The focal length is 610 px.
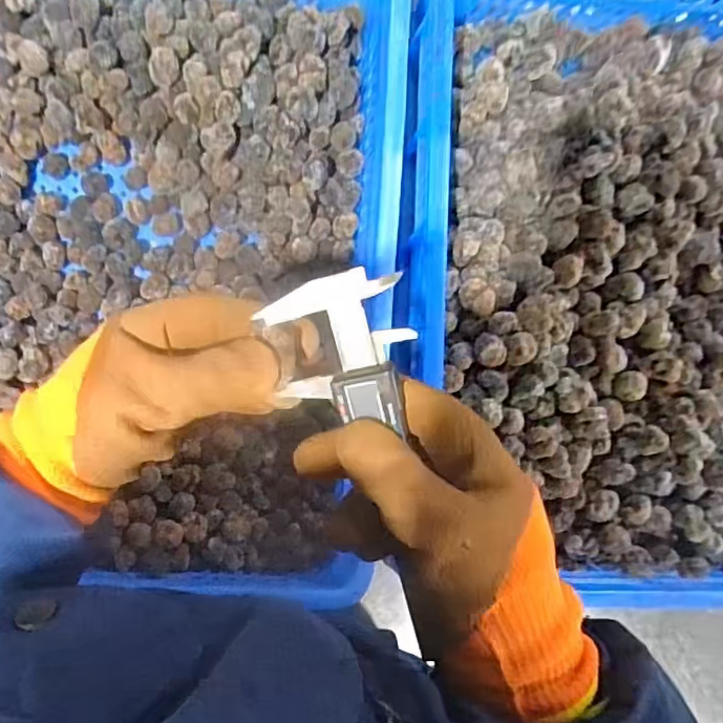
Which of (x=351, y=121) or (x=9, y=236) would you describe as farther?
(x=351, y=121)

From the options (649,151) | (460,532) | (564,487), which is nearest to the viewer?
(460,532)

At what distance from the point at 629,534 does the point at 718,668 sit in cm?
22.9

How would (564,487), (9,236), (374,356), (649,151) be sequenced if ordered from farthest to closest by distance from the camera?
(649,151), (564,487), (9,236), (374,356)

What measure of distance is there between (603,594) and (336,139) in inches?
20.16

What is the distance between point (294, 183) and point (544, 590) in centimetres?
43.8

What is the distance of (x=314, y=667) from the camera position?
196 millimetres

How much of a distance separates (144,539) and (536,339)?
403 mm

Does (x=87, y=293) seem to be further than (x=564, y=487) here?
No

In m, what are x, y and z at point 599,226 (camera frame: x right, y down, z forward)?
(0.206, -0.112, 0.644)

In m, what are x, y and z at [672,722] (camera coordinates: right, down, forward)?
(0.141, 0.168, 0.286)

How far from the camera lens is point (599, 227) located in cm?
64.5

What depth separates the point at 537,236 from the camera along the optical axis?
0.64m

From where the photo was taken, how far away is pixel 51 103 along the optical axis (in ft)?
1.82

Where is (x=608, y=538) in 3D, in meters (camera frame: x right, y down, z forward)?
(0.235, 0.180, 0.633)

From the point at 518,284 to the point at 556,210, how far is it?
0.256 feet

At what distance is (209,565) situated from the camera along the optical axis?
0.54 metres

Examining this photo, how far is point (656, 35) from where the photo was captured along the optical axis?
2.343 feet

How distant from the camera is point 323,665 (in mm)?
200

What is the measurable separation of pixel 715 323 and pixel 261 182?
1.525 feet

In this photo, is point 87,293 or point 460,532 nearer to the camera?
point 460,532

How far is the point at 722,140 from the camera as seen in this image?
0.71m

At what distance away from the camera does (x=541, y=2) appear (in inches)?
27.69
